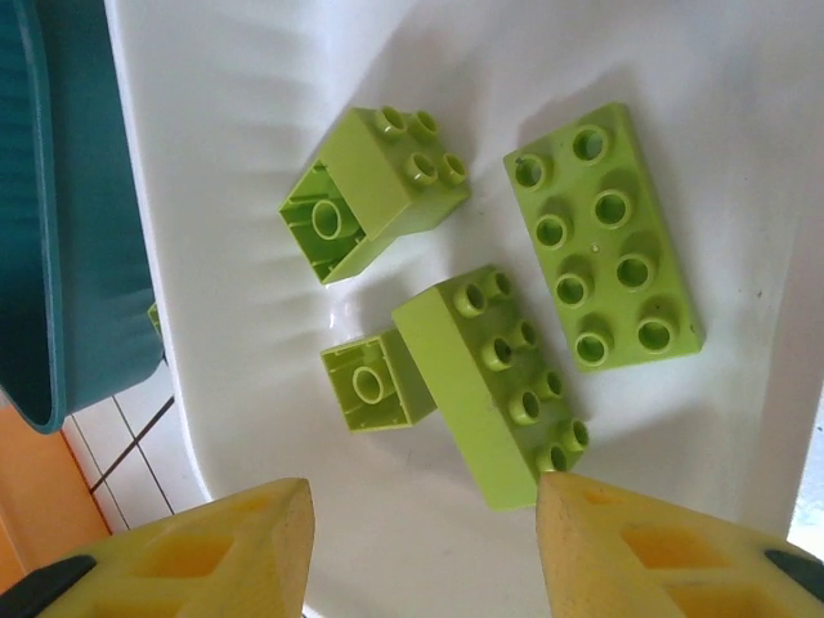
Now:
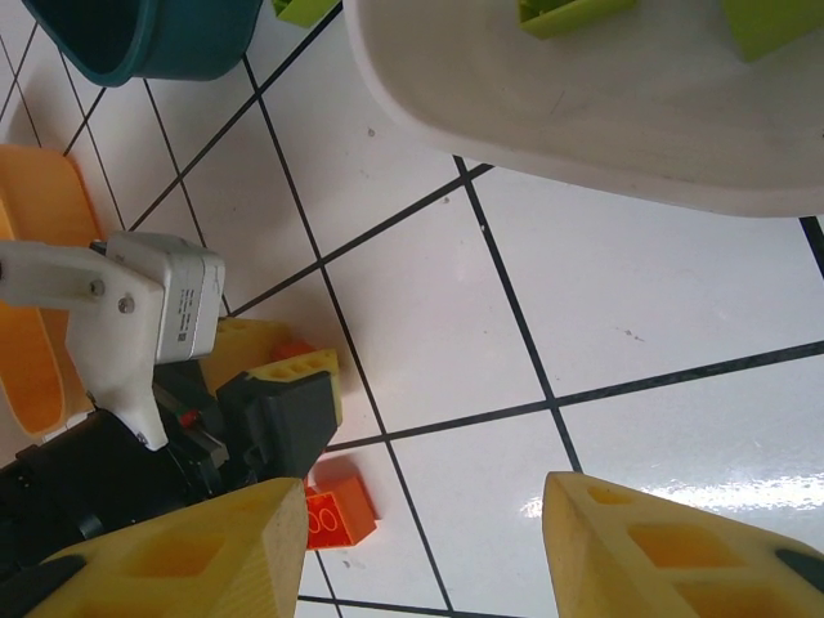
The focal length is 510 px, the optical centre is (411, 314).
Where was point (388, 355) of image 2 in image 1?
out of view
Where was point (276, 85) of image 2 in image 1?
hidden
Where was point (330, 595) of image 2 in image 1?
out of view
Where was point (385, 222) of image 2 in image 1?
hidden
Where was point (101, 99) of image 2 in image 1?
hidden
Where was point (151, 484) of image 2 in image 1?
out of view
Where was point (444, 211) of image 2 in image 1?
hidden
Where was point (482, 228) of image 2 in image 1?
hidden
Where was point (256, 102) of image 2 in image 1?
hidden
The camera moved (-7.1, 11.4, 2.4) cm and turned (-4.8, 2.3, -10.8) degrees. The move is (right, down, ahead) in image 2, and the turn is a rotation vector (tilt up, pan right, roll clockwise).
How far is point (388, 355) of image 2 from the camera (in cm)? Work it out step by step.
Match in image 1: out of view, so can't triangulate
Depth: about 25.8 cm
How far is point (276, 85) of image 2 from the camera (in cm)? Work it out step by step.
Match in image 1: hidden, so can't triangulate
Depth: about 26.8 cm
